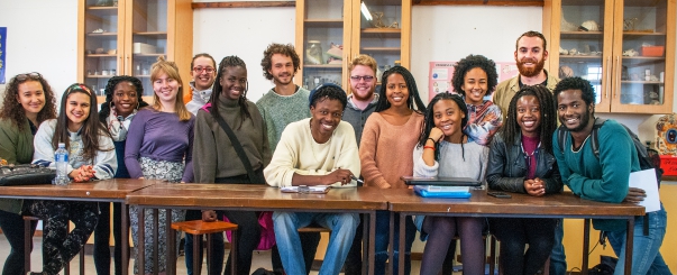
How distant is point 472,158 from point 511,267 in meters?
0.52

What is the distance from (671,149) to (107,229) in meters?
3.80

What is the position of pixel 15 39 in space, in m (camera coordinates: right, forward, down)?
(-3.07, 4.87, -0.93)

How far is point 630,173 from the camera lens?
2.13m

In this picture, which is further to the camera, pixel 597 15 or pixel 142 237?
pixel 597 15

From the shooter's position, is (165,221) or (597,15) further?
(597,15)

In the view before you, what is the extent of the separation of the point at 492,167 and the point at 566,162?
1.02 ft

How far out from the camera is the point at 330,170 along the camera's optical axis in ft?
7.98

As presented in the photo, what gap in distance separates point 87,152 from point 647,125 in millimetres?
4020

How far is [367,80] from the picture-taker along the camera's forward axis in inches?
111

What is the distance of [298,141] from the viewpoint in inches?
95.2

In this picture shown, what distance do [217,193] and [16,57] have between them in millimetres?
3904

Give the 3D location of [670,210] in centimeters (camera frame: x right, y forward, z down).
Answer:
(227, 357, 50)

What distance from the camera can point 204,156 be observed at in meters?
2.52

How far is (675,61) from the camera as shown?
412 cm

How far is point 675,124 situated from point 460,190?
8.44 feet

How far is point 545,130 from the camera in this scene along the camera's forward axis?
2.36 m

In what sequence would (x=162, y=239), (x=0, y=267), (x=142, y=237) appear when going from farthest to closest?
(x=0, y=267), (x=162, y=239), (x=142, y=237)

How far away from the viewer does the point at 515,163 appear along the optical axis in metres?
2.36

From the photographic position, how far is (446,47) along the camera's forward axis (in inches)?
172

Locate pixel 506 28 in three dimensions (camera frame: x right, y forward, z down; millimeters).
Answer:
(1396, 4318, -903)

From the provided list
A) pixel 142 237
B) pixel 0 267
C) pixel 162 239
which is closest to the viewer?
pixel 142 237

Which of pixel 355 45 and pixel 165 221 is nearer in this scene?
pixel 165 221
